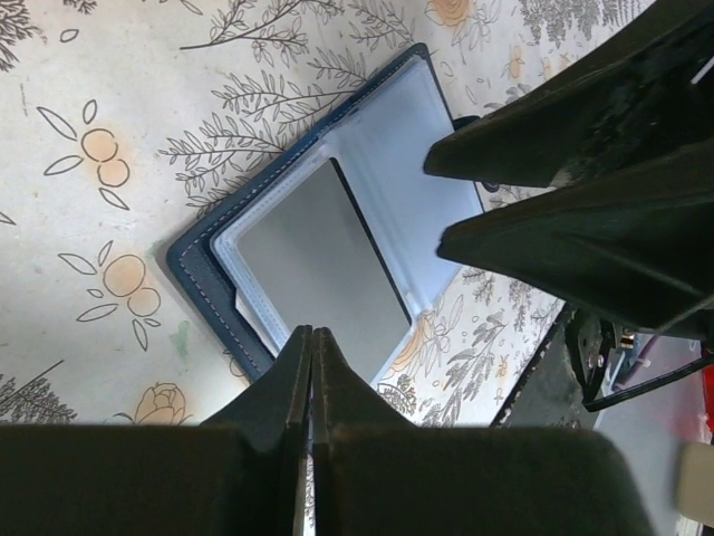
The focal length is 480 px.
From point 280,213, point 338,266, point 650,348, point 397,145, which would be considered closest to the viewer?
point 280,213

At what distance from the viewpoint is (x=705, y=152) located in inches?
5.18

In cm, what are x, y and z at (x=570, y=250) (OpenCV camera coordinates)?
(6.8, -0.6, 16.0)

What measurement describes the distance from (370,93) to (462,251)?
3.24 inches

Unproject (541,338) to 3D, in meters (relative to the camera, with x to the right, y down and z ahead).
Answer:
(0.128, 0.050, 0.345)

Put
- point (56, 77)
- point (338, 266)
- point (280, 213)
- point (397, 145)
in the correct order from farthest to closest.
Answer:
point (397, 145)
point (338, 266)
point (280, 213)
point (56, 77)

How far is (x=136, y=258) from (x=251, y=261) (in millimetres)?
35

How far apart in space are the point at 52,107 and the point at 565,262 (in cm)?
16.1

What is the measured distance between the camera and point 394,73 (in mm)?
210

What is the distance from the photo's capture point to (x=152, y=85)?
13.7cm

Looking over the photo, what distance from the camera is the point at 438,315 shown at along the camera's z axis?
25.1cm

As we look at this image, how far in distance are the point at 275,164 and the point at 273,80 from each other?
1.20 inches

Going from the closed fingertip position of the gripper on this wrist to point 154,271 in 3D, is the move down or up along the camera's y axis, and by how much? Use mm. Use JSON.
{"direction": "up", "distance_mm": 19}

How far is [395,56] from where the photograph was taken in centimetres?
21.7

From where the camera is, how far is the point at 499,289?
0.974 ft

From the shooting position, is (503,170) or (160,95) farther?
(503,170)

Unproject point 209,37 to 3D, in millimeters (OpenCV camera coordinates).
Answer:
(-47, -74, 150)

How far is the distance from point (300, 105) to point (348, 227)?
4.9 cm

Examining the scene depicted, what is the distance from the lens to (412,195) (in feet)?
0.72

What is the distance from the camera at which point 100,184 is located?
12.8cm

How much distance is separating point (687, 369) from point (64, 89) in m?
0.47

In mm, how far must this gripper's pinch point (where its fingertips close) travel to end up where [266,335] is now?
24

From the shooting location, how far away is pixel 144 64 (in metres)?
0.14

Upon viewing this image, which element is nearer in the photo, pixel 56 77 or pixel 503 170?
pixel 56 77

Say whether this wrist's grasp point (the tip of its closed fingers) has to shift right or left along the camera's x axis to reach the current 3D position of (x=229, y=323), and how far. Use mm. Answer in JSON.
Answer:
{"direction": "left", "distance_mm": 28}

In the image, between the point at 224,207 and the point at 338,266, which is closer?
the point at 224,207

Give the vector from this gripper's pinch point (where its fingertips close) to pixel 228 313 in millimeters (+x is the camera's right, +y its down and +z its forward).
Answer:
(-29, -6, 6)
